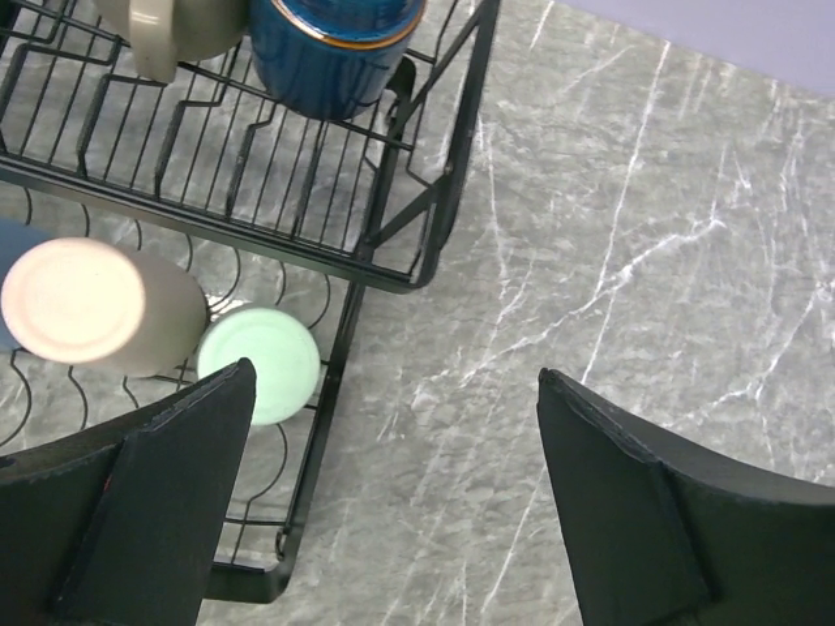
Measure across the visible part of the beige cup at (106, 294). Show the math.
True span ≈ 5.7 cm
Edges: (90, 365), (117, 248)
Span in pixels = sqrt((117 - 90)^2 + (365 - 248)^2) = 120 px
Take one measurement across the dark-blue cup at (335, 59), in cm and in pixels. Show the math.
True span ≈ 6.0 cm
Edges: (255, 59), (398, 59)
Span in pixels = 398 - 255 = 143 px
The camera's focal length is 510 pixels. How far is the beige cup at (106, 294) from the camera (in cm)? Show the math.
Depth = focal length * true span / span in pixels = 510 * 5.7 / 120 = 24.2 cm
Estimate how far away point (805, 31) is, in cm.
53.6
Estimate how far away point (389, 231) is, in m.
0.299
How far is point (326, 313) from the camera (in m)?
0.425
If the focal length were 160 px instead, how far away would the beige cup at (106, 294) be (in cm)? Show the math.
Depth = focal length * true span / span in pixels = 160 * 5.7 / 120 = 7.6 cm
